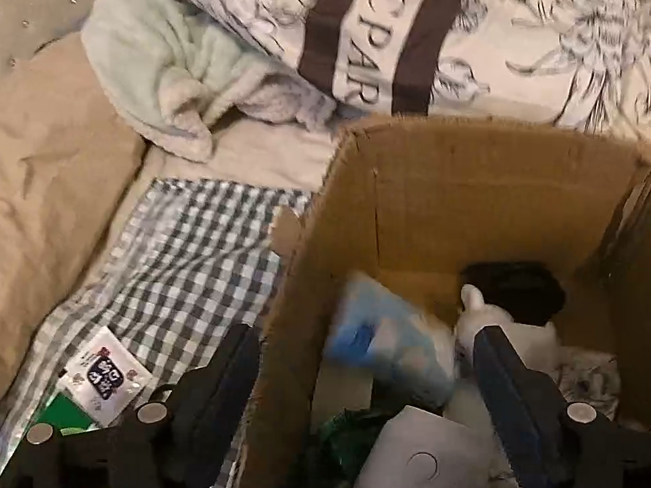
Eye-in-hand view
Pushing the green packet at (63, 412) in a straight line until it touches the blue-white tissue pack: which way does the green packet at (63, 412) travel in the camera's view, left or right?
right
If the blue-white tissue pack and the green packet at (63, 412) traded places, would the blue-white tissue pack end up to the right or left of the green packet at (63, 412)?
left
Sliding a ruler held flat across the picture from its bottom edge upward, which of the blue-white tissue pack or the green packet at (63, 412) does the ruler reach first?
the green packet
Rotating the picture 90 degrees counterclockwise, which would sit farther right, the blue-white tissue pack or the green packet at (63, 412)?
the green packet
